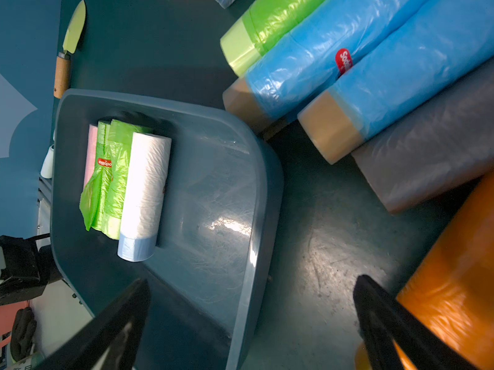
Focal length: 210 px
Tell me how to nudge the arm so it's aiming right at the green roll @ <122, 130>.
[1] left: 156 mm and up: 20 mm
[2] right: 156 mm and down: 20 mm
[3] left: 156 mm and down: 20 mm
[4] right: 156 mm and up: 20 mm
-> [1] left: 156 mm and up: 20 mm
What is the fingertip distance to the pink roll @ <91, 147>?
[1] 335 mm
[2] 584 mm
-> [1] 335 mm
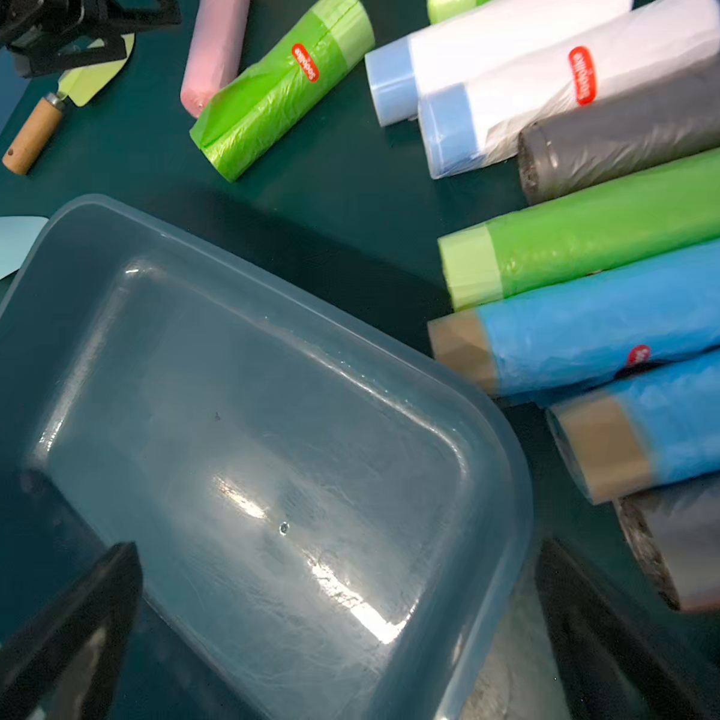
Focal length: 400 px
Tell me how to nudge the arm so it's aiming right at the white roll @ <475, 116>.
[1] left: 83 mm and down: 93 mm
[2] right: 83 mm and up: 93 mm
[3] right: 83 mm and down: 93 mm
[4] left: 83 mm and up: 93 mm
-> [2] right: 83 mm and up: 93 mm
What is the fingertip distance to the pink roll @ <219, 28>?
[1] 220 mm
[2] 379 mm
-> [2] 379 mm
